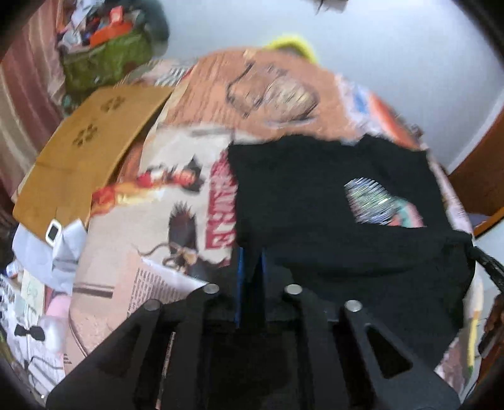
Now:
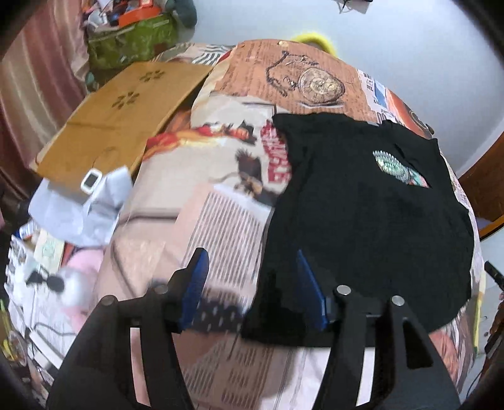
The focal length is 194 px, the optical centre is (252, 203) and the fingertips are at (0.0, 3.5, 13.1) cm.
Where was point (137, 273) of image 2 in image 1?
[90, 342]
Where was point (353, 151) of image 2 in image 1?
[318, 187]
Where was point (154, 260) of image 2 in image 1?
[101, 333]
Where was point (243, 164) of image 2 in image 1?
[175, 228]
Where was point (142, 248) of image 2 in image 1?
[90, 320]
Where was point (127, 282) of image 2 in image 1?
[84, 349]
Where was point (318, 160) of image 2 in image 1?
[270, 210]
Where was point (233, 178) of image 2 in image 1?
[164, 248]
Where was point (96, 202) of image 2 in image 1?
[57, 259]
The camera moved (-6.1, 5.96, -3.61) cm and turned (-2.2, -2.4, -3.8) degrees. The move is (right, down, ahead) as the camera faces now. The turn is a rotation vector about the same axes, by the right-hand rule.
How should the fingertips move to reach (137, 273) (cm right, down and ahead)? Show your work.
Same point in image 1: (90, 342)
Lens distortion: too large to triangulate
Depth by eye ≈ 15.3 cm
Right of the camera ≈ -11.0 cm
Down from the camera ≈ 6.6 cm
Offset = (right, down, depth) - fingertips = (-11.0, 6.6, 15.3) - (0.0, 3.5, 13.1) = (-11.0, 3.1, 2.2) cm
Between the fingers? no
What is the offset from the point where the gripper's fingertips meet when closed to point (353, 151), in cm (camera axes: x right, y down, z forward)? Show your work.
Same point in image 1: (318, 187)
Lens distortion: too large to triangulate
Depth by eye ≈ 26.0 cm
Right of the camera ≈ 15.4 cm
Down from the camera ≈ -8.0 cm
Offset = (right, down, depth) - fingertips = (15.4, -8.0, 26.0) - (0.0, 3.5, 13.1) = (15.4, -11.5, 12.9) cm
Between the fingers? no
